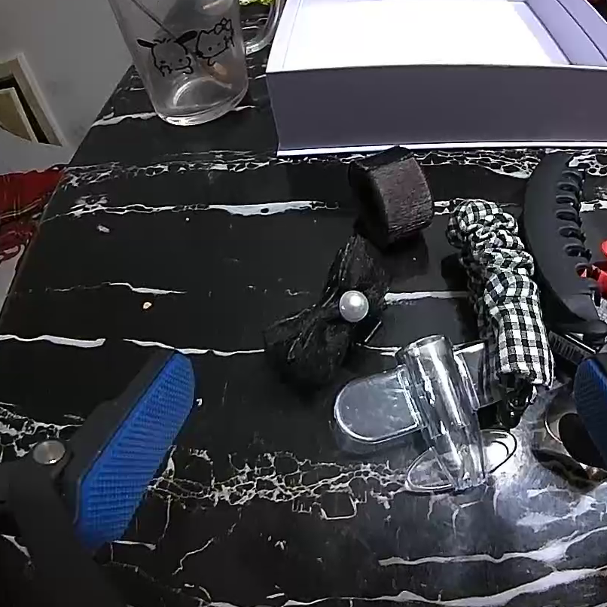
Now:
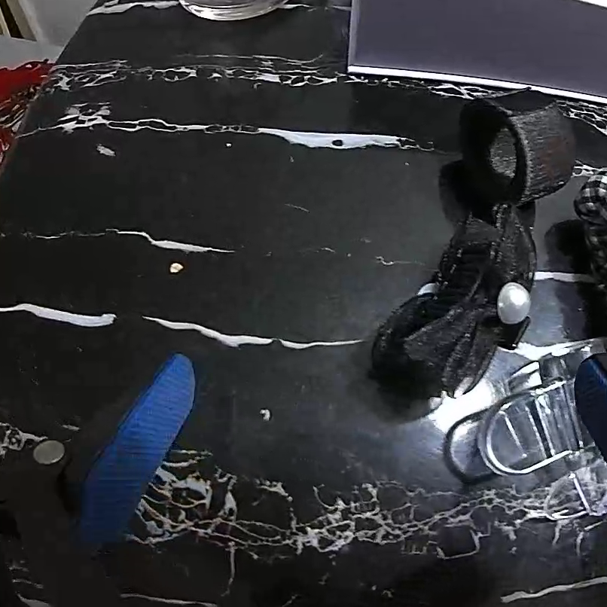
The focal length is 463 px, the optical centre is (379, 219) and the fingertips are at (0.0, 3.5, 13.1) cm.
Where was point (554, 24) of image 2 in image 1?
[442, 89]
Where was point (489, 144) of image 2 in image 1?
[373, 197]
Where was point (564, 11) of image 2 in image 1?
[448, 76]
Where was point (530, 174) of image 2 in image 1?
[389, 214]
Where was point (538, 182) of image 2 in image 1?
[396, 220]
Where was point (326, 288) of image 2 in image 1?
[250, 314]
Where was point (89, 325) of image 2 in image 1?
[87, 346]
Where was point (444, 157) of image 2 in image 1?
[348, 213]
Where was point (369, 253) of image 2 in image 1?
[281, 288]
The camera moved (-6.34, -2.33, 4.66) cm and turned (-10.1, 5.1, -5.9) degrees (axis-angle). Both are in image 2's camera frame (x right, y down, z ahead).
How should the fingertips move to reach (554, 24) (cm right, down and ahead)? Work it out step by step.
In image 1: (442, 89)
Lens distortion: too large to triangulate
Depth by eye: about 18.3 cm
Right of the camera: about 7.8 cm
Down from the camera: about -8.7 cm
From the fingertips = (right, down, depth) - fingertips = (7.8, -8.7, 18.3) - (0.0, 3.5, 13.1) = (7.8, -12.2, 5.2) cm
If I closed now, would that point be between the fingertips? no
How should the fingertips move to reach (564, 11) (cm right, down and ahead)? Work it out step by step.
In image 1: (448, 76)
Lens distortion: too large to triangulate
Depth by eye: about 17.6 cm
Right of the camera: about 8.1 cm
Down from the camera: about -9.1 cm
From the fingertips = (right, down, depth) - fingertips = (8.1, -9.1, 17.6) - (0.0, 3.5, 13.1) = (8.1, -12.6, 4.5) cm
If I closed now, would that point be between the fingertips? no
